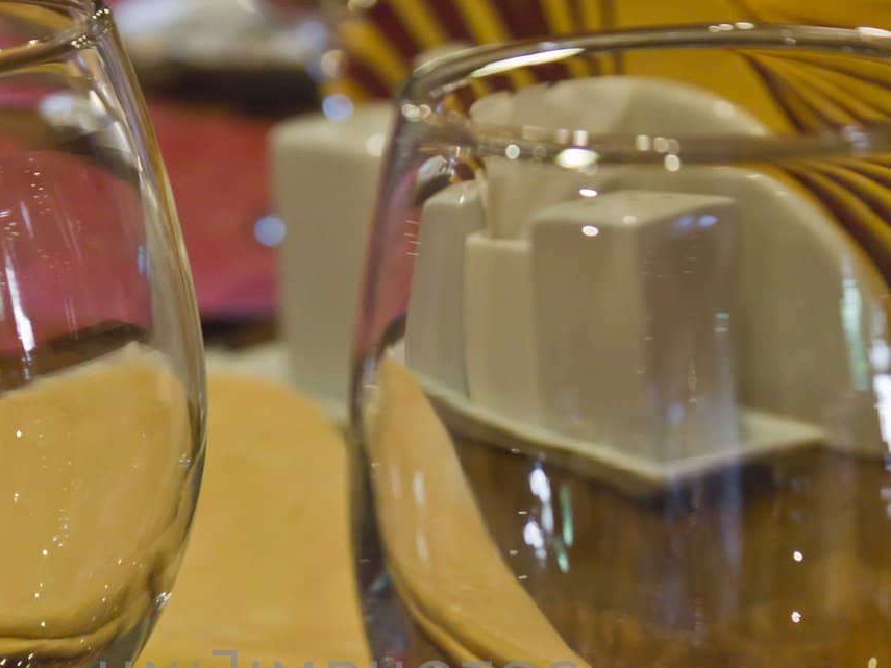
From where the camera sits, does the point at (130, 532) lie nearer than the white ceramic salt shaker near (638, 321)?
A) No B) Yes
A
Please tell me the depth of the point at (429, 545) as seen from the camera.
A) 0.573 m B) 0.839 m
B
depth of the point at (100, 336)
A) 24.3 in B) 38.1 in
B
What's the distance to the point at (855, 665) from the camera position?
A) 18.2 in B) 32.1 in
B
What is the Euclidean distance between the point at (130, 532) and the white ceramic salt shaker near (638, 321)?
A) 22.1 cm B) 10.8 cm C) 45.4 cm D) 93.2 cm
A
